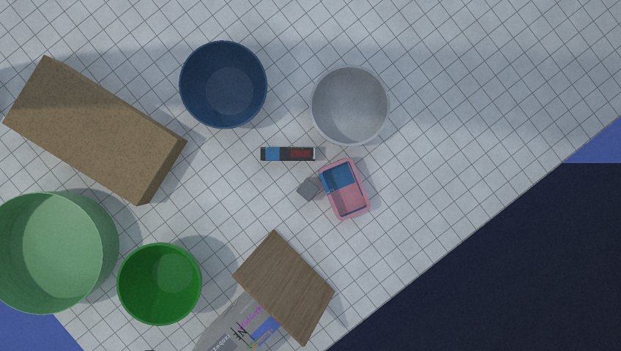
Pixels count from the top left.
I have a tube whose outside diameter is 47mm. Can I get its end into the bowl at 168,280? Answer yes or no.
yes

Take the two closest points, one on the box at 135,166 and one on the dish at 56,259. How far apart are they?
30mm

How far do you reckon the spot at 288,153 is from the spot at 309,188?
49mm

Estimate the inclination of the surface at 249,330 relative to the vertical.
90°

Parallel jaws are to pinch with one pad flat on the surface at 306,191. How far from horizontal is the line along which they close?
90°

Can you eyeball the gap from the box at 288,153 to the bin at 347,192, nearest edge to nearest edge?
11mm

